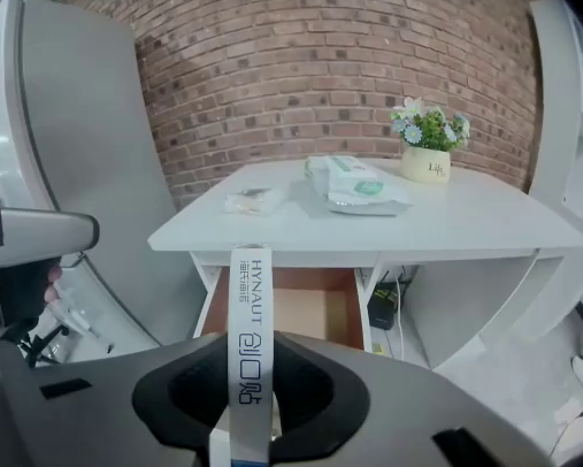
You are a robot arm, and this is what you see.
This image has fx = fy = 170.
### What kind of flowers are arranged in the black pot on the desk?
The pot on the desk is not black but cream-coloured, and it contains white and blue flowers with green foliage.

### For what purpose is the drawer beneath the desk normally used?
A drawer is normally used for storing items out of the way.

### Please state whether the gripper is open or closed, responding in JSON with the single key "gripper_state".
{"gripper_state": "closed"}

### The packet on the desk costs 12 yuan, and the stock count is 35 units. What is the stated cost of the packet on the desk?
The stated cost of the packet is 12 yuan.

### I'd like the distance from the camera to the drawer at x=297, y=308. (Unit: centimetres) Round it. Digits only.
37

